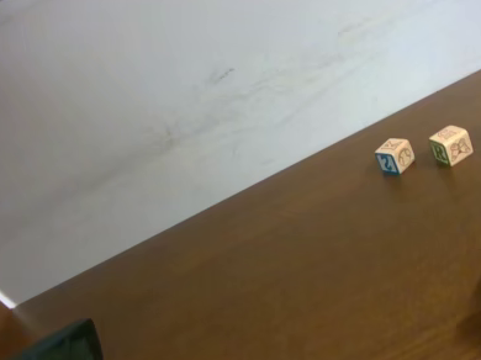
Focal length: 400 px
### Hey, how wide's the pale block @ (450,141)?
0.040 m

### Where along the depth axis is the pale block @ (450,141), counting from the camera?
0.424 m

